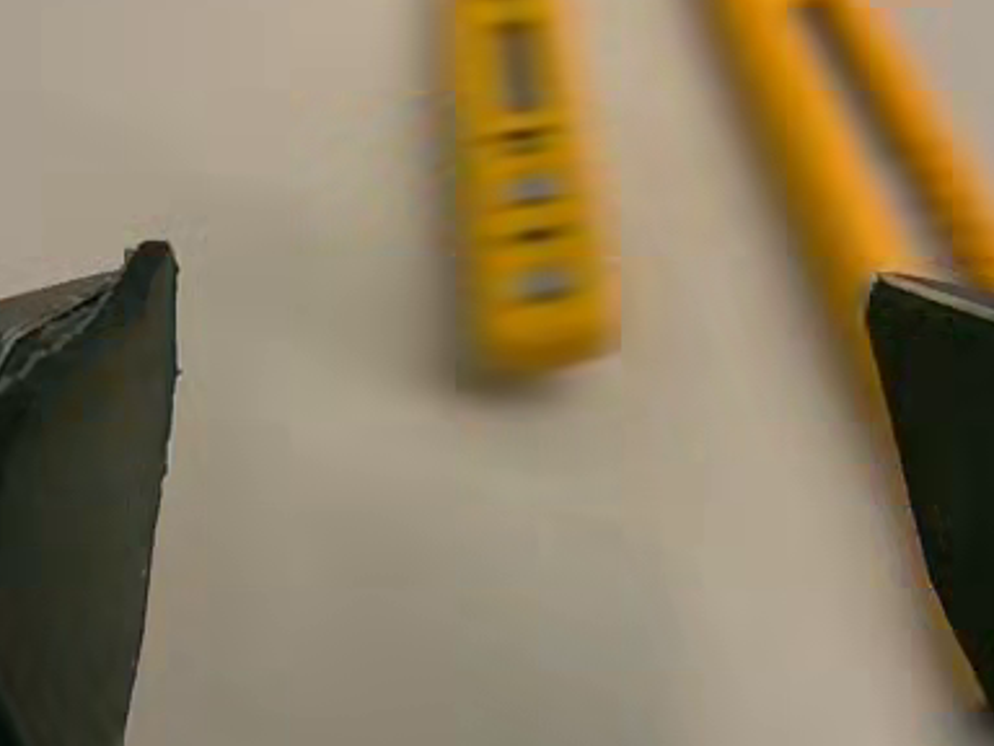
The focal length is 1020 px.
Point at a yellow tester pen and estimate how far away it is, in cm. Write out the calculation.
Position in the image: (526, 231)
Edge pixels: (449, 81), (569, 58)
Size in the image = sqrt((569 - 449)^2 + (81 - 58)^2) = 122 px
Physical size ≈ 1.7 cm
Depth = focal length * physical size / size in the image = 1020 * 1.7 / 122 = 14.2 cm
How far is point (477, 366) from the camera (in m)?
0.130
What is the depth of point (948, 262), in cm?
14.7
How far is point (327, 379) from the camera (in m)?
0.125
